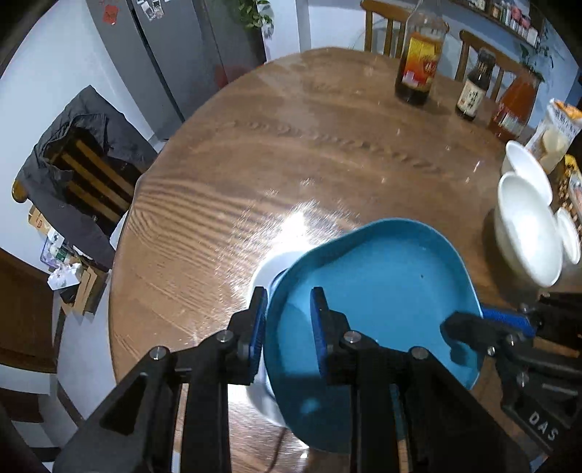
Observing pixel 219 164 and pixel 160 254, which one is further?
pixel 219 164

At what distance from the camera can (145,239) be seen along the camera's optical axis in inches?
9.06

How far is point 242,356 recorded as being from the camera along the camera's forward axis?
72 millimetres

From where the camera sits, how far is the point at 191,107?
3.545 ft

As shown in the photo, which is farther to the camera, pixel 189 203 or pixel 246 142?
pixel 246 142

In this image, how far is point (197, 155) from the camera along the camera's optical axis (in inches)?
10.96

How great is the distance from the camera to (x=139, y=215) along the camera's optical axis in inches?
9.69

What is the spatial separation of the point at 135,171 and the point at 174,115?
0.761m

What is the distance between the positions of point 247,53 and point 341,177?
1.265 meters

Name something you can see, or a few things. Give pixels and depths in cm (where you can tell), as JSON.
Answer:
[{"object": "orange bottle", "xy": [513, 106]}, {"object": "dark jacket", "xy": [83, 115]}, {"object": "white dish", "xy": [267, 271], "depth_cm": 18.3}, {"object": "snack bag", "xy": [557, 135]}, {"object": "blue oval plate", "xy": [382, 291], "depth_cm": 12.9}, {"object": "round wooden table", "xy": [291, 146], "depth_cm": 26.6}]

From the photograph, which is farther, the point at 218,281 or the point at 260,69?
the point at 260,69

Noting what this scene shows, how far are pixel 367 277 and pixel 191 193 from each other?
22.1cm

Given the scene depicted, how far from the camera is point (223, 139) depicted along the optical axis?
286mm

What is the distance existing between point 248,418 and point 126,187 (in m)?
0.881

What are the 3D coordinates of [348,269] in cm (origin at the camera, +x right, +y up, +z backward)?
(3.5, -2.0, -13.3)

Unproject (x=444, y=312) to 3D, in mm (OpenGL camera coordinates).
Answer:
(99, -48, -114)

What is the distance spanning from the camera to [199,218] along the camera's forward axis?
23.4cm

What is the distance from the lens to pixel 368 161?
0.247 metres
